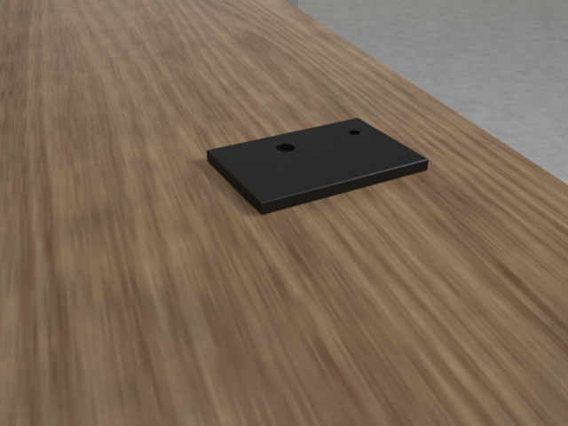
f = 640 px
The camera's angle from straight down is 59 degrees.
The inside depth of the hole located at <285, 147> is 5 mm.
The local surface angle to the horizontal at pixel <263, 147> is 0 degrees.
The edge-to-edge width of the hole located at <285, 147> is 14 mm.
